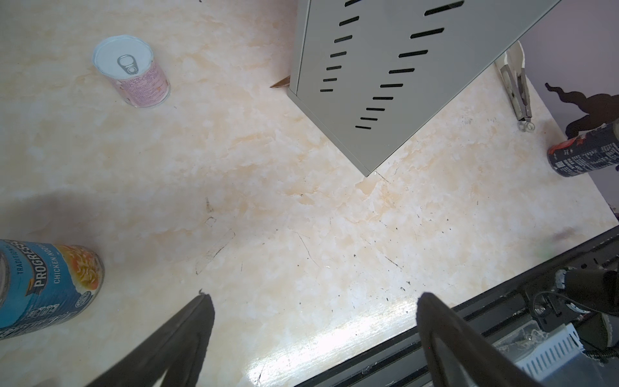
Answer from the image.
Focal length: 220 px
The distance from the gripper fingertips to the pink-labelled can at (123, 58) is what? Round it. Approx. 0.41 metres.
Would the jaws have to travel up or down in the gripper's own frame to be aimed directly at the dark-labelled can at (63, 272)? Down.
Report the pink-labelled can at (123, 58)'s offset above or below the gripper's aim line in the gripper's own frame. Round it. 0.10 metres up.
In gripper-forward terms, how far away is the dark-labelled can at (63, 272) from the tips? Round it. Approx. 0.10 metres.
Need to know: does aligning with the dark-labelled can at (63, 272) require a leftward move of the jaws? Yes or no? Yes.
